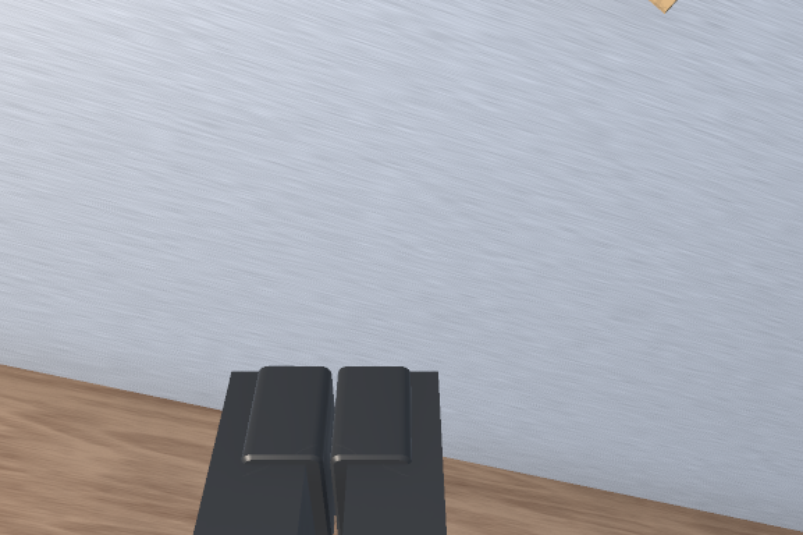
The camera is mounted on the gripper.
1. Must the end effector translate rightward to align with pixel column 178, row 55?
no
2. How far do the fingertips need to slide left or right to match up with pixel column 704, row 67?
right: 11.7cm
3. What distance along the pointing axis separates the jaws from pixel column 178, row 55?
17.5cm
4. Forward gap along the gripper's axis between gripper tips and pixel column 704, row 67?
17.3cm
